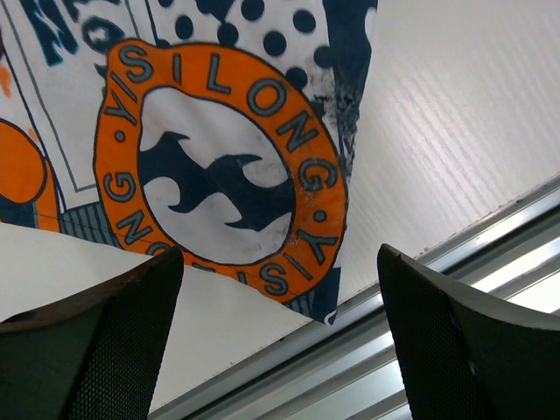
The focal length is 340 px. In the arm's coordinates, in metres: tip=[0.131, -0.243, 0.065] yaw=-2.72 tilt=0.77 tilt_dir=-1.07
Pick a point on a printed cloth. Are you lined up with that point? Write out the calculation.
Printed cloth: at (187, 122)
Where the gripper would land if lowered vertically: (285, 233)
Gap right in the image ≈ -0.054 m
Gap up in the image ≈ 0.059 m
Image right, in the arm's axes = (cos(yaw), sin(yaw)) = (cos(-2.72), sin(-2.72)) = (-0.912, -0.409)
Image up, in the arm's axes = (-sin(yaw), cos(yaw)) = (0.409, -0.912)
Move = gap right · image right + gap up · image up = -0.054 · (-0.912, -0.409) + 0.059 · (0.409, -0.912) = (0.073, -0.032) m
New position = tip + move = (0.131, -0.243) + (0.073, -0.032) = (0.204, -0.275) m
Length of the move = √(0.073² + (-0.032)²) = 0.080 m
Lined up (within 0.02 m)? 0.080 ≥ 0.02, so no
